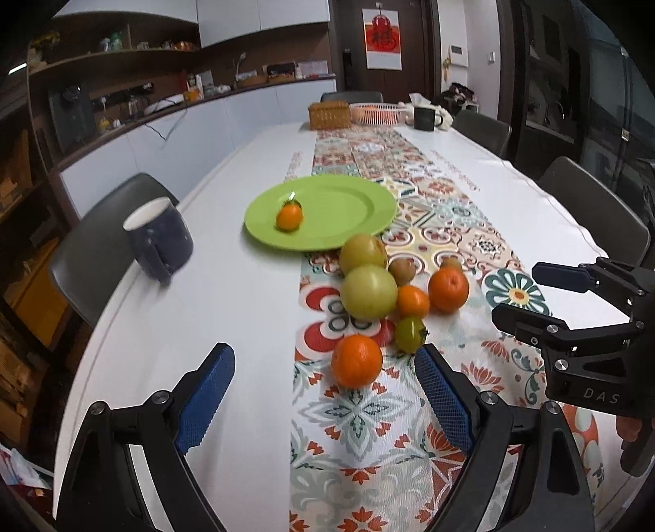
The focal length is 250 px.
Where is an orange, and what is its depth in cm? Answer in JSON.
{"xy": [356, 360], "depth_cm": 16.6}
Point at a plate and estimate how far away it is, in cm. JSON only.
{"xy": [348, 213], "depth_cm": 36.1}
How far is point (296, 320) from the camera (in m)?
0.24
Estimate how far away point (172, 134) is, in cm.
100.4
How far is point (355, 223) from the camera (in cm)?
33.7
